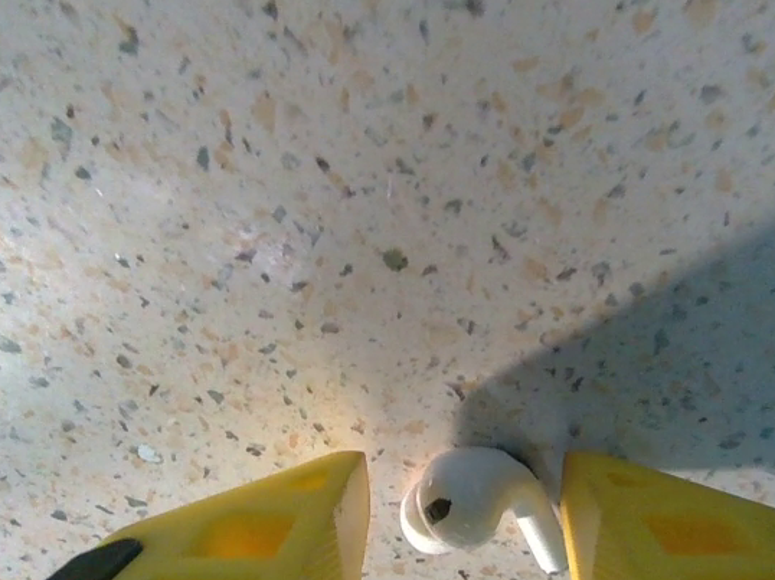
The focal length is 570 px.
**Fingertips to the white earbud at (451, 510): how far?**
7 mm.

